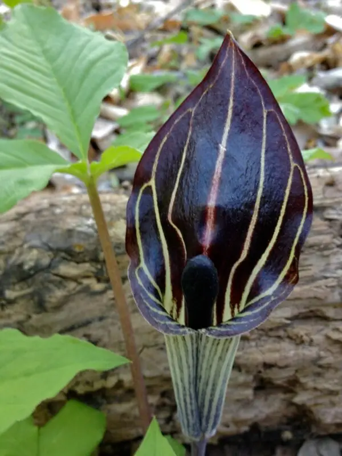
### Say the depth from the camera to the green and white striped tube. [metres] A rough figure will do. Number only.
0.31

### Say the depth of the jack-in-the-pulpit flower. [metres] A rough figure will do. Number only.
0.29

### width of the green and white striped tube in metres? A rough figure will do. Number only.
0.02

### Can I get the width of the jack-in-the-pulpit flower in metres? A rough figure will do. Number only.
0.07

